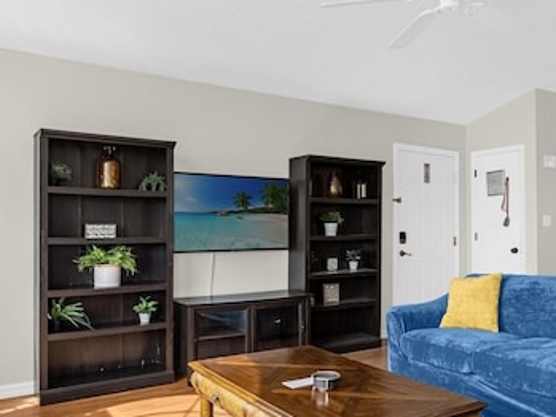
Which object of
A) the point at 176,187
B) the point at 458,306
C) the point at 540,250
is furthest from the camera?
the point at 540,250

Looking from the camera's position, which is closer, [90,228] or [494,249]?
[90,228]

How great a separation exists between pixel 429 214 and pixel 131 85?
3.29 meters

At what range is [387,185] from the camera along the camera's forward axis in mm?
5850

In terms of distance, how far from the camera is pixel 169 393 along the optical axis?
13.4ft

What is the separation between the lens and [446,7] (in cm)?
260

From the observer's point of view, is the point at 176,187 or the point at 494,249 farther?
the point at 494,249

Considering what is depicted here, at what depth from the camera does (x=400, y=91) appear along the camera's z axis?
5.47 metres

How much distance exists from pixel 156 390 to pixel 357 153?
2945 mm

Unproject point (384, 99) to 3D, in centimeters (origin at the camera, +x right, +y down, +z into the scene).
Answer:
(106, -107, 560)

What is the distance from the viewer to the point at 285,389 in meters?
2.41

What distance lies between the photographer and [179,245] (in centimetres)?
471

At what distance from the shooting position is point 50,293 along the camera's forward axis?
402cm

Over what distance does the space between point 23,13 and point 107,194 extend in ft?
4.07

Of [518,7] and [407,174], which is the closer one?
[518,7]

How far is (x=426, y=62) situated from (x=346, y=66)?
727 millimetres

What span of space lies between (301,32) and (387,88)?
132 cm

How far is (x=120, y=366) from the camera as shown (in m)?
4.50

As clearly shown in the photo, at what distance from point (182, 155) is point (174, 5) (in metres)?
1.28

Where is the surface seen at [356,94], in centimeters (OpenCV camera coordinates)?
(75, -107, 544)

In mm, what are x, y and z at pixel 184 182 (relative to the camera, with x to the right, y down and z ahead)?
(-740, -204, 4756)

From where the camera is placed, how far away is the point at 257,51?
4604mm

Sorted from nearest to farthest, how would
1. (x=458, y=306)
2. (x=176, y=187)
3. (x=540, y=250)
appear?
(x=458, y=306) < (x=176, y=187) < (x=540, y=250)
